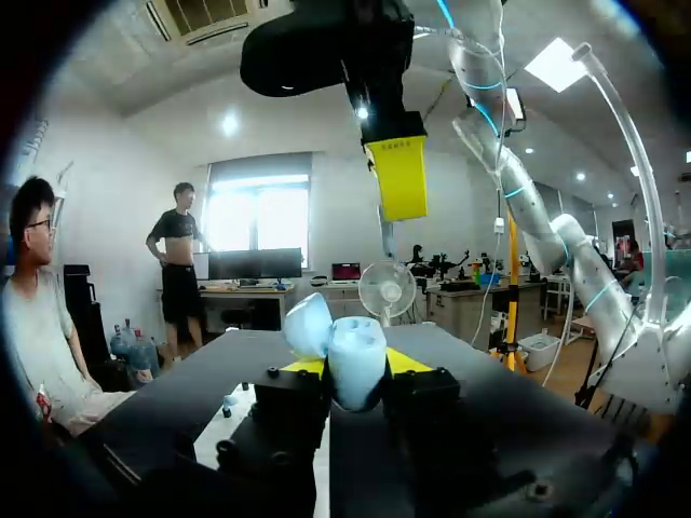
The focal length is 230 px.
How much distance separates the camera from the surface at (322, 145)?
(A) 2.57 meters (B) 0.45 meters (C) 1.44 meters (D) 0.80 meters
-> (A) 2.57 meters
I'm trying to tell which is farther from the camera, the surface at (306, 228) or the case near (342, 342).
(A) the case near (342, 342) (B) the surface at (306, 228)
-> (B) the surface at (306, 228)
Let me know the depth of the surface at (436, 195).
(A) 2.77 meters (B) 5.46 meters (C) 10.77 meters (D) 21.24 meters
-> (A) 2.77 meters
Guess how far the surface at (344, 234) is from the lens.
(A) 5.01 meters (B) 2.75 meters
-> (B) 2.75 meters
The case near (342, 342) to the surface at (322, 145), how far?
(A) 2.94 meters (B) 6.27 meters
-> (A) 2.94 meters
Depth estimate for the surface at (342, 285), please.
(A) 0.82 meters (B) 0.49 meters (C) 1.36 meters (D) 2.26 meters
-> (D) 2.26 meters
